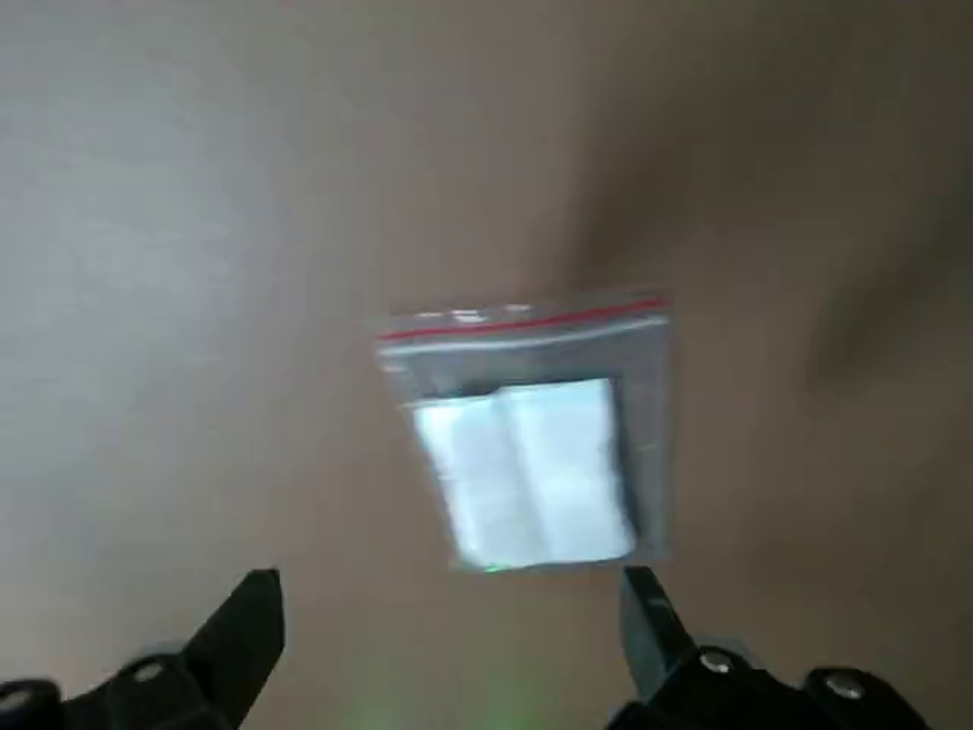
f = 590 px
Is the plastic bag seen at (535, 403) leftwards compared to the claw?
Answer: No.
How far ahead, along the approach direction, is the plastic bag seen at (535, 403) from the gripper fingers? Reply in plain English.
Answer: Ignoring sideways offset, the plastic bag seen at (535, 403) is ahead of the fingertips along the approach axis by 0.052 metres.
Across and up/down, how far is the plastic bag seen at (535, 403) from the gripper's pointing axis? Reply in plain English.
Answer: To line the gripper up with the plastic bag seen at (535, 403) in its own frame, it should move 0.025 metres right and 0.036 metres up.
